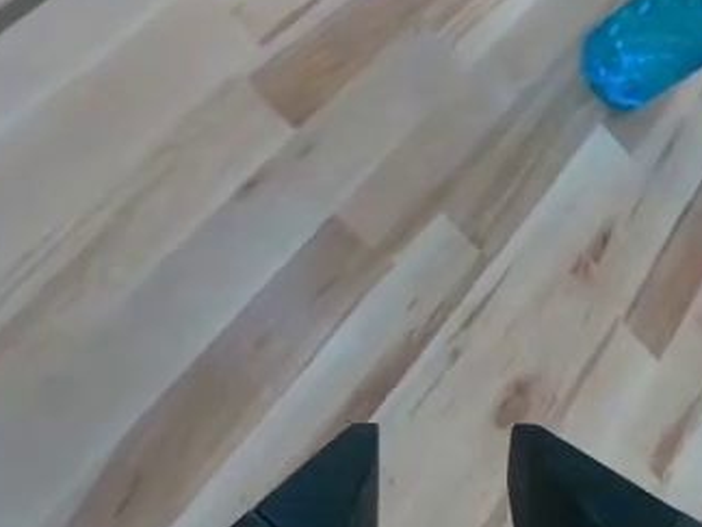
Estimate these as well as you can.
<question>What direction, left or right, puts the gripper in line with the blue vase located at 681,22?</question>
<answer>right</answer>
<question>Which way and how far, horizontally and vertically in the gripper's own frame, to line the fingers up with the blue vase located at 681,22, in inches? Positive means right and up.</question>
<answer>[6.4, 3.5]</answer>
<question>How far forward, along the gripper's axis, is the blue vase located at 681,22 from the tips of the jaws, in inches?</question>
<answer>14.2</answer>
